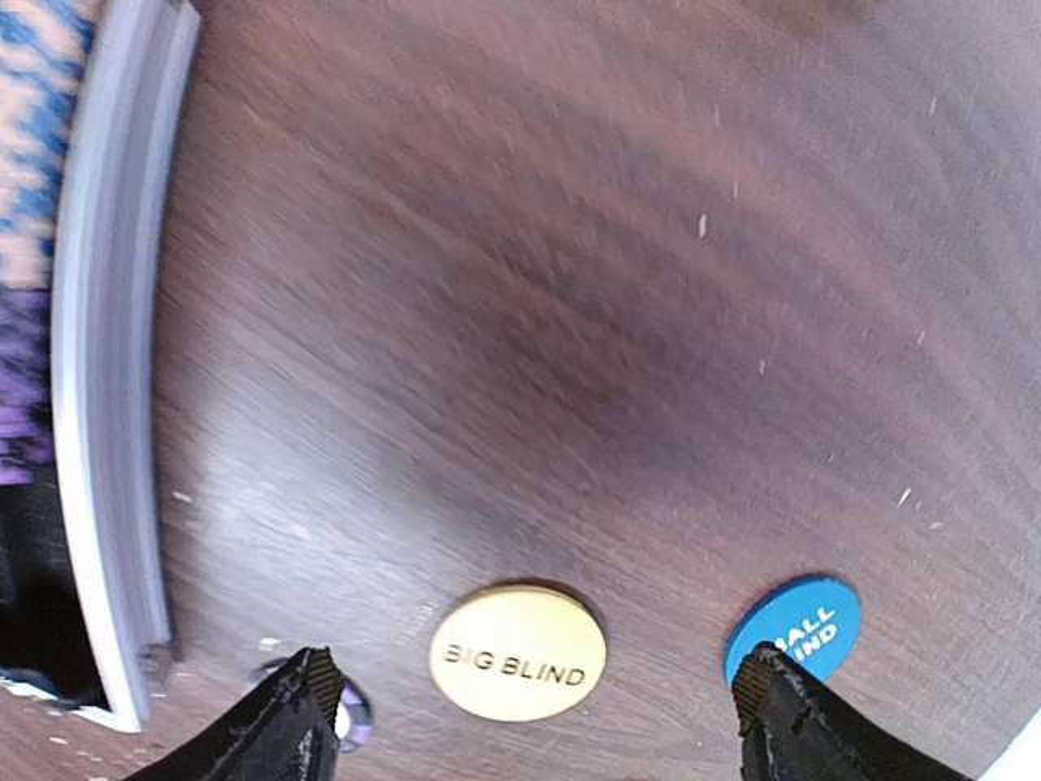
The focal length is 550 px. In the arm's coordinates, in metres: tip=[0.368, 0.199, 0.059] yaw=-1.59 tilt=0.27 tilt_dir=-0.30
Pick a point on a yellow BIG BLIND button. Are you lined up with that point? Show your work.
Yellow BIG BLIND button: pixel (518, 654)
Where the gripper would land: (523, 575)
Gap right in the picture: about -0.003 m
Gap up in the picture: about -0.025 m
Picture right, in the arm's axes = (cos(yaw), sin(yaw)) = (cos(-1.59), sin(-1.59)) = (-0.019, -1.000)
Picture up, in the arm's axes = (-sin(yaw), cos(yaw)) = (1.000, -0.019)
Move = gap right * picture right + gap up * picture up = -0.003 * (-0.019, -1.000) + (-0.025) * (1.000, -0.019) = (-0.025, 0.003) m
Target = tip + move = (0.368, 0.199) + (-0.025, 0.003) = (0.343, 0.202) m
Length of the move = sqrt((-0.025)^2 + 0.003^2) = 0.025 m
Lined up (within 0.02 m)? 0.025 >= 0.02, so no
